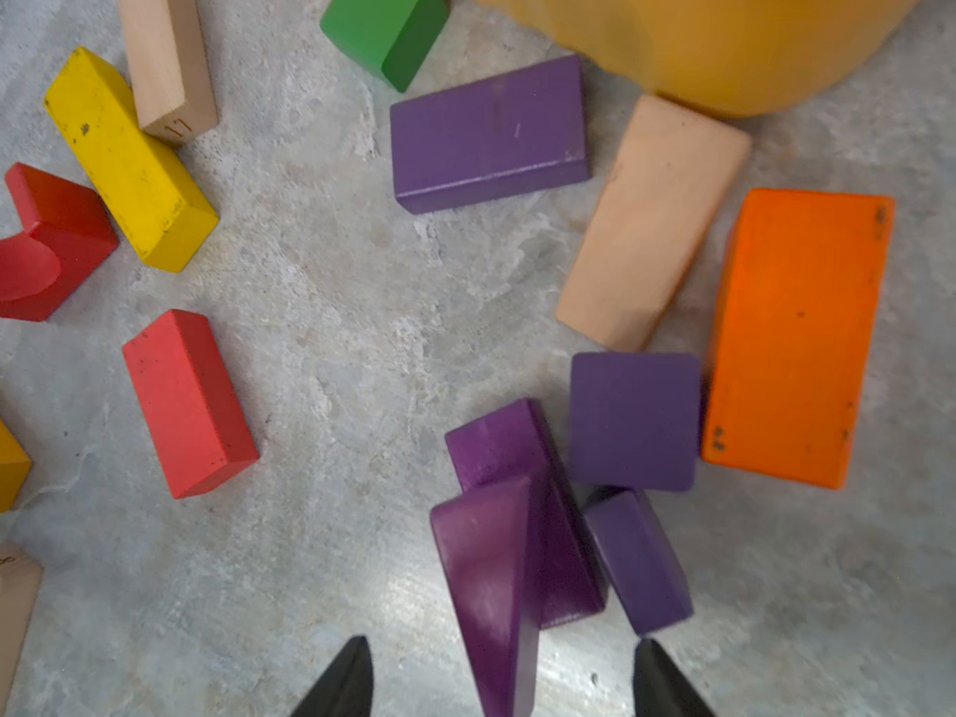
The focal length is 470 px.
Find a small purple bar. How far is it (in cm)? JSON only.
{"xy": [484, 140], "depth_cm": 13.5}
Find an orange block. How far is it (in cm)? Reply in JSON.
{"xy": [806, 257], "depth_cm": 10.0}
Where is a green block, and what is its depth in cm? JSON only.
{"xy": [382, 24], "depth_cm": 14.6}
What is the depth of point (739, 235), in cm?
10.5
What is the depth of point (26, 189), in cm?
17.9
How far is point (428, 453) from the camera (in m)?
0.16
